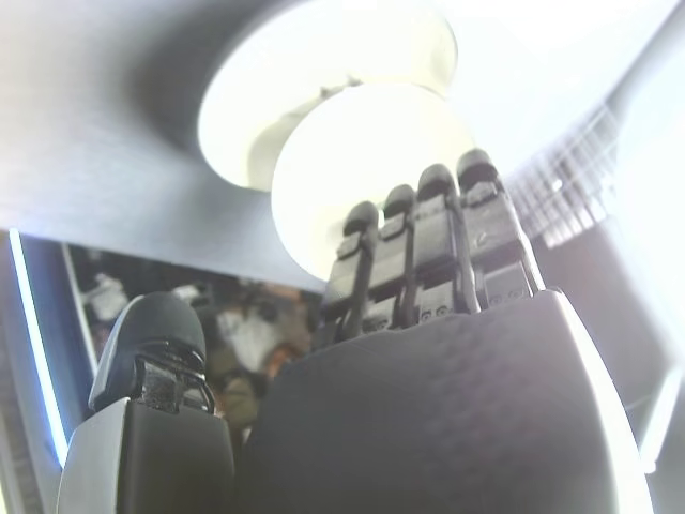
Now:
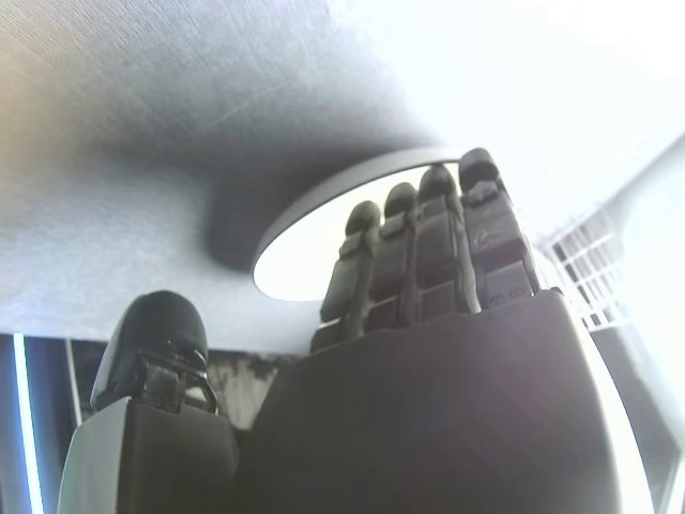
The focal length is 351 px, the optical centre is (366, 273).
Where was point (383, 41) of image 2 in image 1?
out of view
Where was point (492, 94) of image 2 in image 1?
out of view
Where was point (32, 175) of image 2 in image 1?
out of view
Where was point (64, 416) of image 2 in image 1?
[68, 314]
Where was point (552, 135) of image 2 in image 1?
out of view
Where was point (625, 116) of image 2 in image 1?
out of view
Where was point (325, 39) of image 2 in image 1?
out of view
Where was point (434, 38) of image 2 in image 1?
out of view
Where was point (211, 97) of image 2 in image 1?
out of view
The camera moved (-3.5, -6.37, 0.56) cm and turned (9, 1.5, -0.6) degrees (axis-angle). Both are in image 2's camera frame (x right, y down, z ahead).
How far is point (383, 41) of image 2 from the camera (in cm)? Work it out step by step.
Same point in image 1: out of view, so can't triangulate
Depth: about 13.5 cm
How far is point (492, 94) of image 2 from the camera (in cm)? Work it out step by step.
Same point in image 1: out of view, so can't triangulate
Depth: about 19.0 cm
